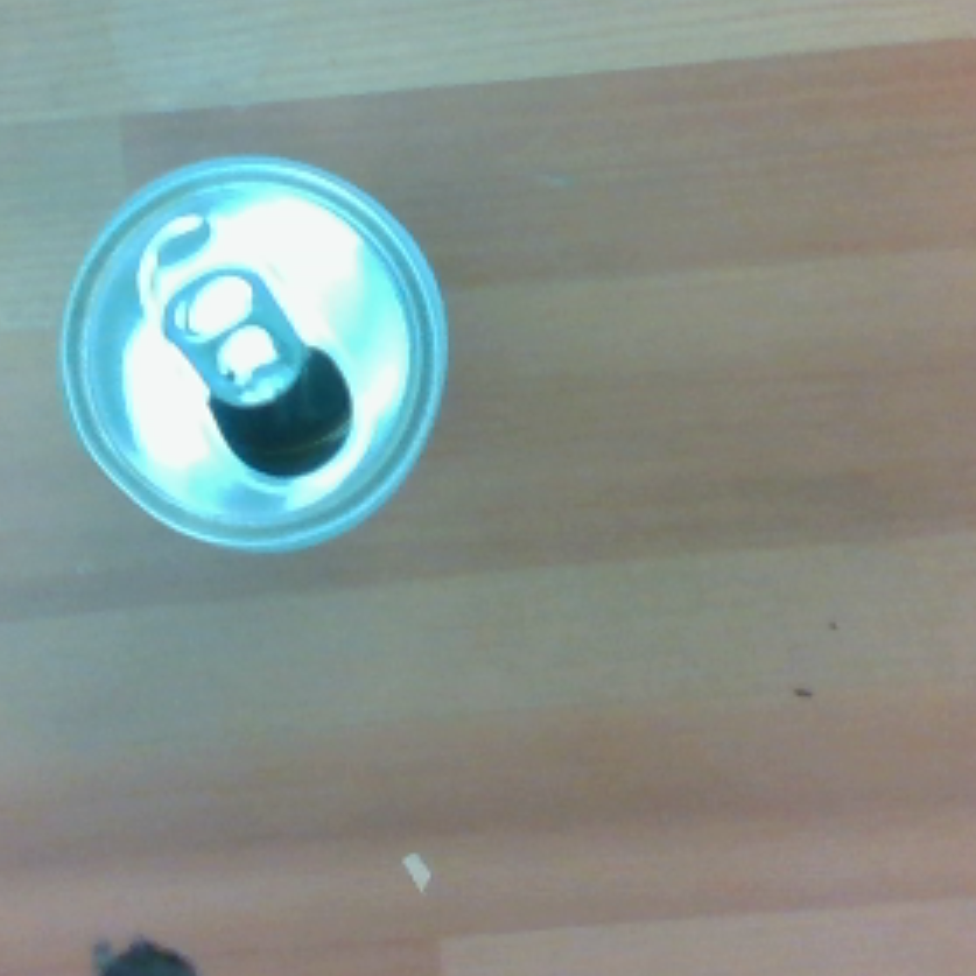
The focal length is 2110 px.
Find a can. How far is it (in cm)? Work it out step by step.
Location: (253, 320)
Edge pixels: (168, 524), (341, 180)
Apparent span = √((341 − 168)² + (524 − 180)²) = 385 px
True span ≈ 5.5 cm
Distance from the camera = focal length × true span / apparent span = 2110 × 5.5 / 385 = 30.1 cm
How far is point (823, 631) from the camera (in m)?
0.43
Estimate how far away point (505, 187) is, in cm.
43.4
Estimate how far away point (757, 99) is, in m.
0.43
